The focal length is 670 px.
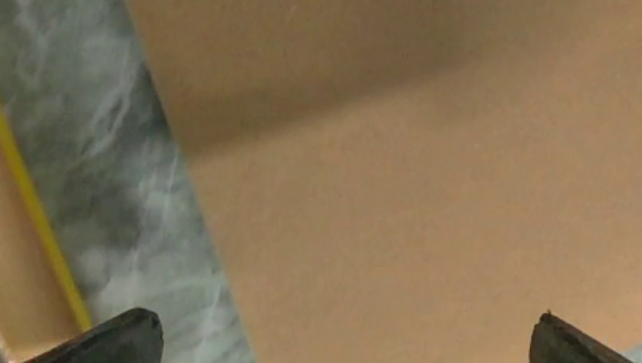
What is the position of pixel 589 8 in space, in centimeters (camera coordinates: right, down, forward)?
(7.4, -4.8, 18.5)

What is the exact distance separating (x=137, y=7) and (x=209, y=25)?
0.049ft

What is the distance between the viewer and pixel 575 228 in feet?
0.757

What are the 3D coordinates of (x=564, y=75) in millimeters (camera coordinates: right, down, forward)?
(71, -31, 194)

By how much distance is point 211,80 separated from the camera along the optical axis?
0.152 m

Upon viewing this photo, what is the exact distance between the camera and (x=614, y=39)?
195 millimetres

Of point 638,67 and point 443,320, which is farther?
point 443,320

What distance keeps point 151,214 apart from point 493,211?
0.105 meters

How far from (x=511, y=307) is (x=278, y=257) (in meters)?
0.102

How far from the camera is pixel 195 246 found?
174mm

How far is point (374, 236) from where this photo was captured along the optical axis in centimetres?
19.4

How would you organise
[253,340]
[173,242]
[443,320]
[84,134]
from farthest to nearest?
1. [443,320]
2. [253,340]
3. [173,242]
4. [84,134]

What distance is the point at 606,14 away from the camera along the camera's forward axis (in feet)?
0.620

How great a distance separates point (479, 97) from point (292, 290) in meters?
0.075

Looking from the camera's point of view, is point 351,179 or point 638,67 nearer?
point 351,179

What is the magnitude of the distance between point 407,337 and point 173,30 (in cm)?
12.9

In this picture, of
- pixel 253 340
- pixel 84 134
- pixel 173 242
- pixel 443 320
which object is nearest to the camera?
pixel 84 134

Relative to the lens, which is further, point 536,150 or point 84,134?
point 536,150

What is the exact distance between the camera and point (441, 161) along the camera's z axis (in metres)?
0.191

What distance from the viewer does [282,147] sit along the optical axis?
16.8cm

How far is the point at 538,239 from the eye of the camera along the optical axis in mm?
225

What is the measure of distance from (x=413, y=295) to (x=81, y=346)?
120 millimetres

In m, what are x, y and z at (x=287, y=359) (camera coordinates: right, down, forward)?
(-0.010, 0.054, 0.203)
